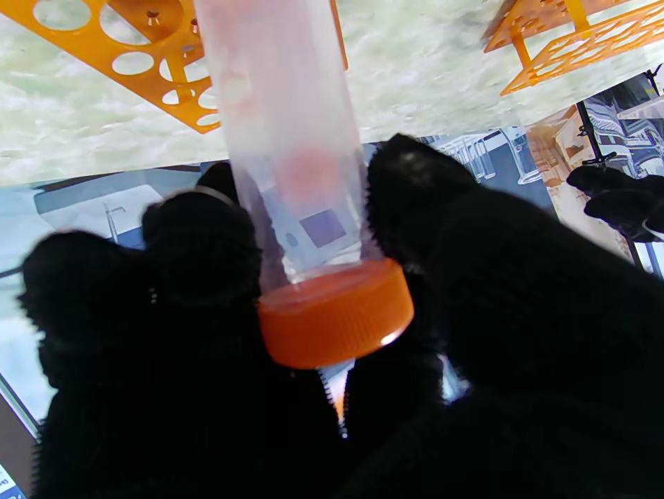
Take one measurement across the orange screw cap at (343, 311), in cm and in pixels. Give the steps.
True span: about 3.6 cm
Opposite edges: (263, 336), (409, 291)
Apparent span = sqrt((409 - 263)^2 + (336 - 291)^2) = 153 px
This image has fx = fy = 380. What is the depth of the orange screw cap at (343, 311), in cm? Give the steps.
Distance = focal length * true span / apparent span = 380 * 3.6 / 153 = 8.9 cm
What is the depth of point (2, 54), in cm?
19.9
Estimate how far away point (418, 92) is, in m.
0.45
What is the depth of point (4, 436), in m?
0.41
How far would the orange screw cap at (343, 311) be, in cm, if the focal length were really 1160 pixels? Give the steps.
Distance = focal length * true span / apparent span = 1160 * 3.6 / 153 = 27.3 cm
